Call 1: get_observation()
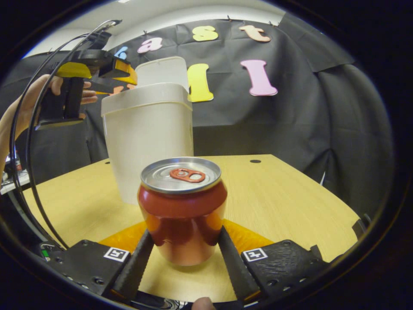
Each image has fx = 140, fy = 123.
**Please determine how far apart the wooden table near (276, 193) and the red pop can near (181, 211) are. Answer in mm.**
335

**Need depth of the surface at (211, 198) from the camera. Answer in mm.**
81

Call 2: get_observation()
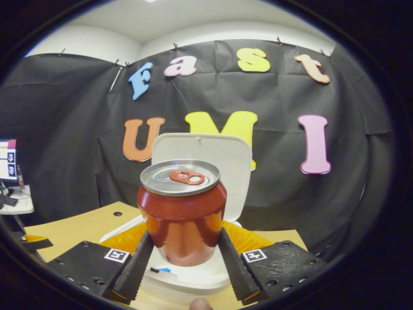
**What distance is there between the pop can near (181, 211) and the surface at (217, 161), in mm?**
170

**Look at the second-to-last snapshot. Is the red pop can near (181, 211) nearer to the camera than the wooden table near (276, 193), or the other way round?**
red pop can

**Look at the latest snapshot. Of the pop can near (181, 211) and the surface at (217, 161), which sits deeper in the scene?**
surface at (217, 161)

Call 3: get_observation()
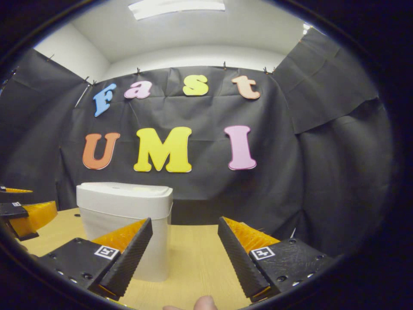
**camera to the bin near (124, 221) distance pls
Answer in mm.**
180

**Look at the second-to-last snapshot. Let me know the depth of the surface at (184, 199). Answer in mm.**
74

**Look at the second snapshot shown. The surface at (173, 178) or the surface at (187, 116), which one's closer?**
surface at (173, 178)

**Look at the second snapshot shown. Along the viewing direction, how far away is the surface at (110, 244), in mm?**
64

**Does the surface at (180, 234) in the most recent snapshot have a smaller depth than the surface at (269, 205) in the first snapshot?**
No.

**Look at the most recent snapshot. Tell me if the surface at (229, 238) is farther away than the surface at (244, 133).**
No.

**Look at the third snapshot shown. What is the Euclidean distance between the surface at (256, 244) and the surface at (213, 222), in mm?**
720

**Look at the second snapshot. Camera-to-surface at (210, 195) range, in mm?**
82

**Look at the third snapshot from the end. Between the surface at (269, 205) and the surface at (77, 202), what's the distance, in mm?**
532

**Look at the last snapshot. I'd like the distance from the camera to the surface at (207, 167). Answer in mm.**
760

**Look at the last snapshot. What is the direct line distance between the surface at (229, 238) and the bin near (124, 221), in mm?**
185

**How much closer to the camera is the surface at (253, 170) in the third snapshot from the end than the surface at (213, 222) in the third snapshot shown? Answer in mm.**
182

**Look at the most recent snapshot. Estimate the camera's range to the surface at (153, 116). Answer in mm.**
827

